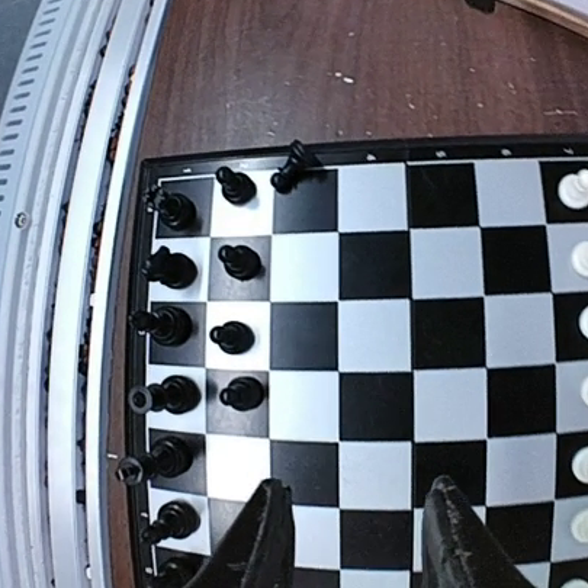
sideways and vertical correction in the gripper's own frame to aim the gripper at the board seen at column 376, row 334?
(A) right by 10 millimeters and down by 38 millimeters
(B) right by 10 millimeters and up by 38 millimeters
A
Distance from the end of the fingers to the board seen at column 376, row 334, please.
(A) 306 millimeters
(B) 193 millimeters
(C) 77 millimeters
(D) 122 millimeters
D
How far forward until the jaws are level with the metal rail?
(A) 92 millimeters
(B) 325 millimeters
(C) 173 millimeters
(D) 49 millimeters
C
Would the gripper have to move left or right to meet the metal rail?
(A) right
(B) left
B
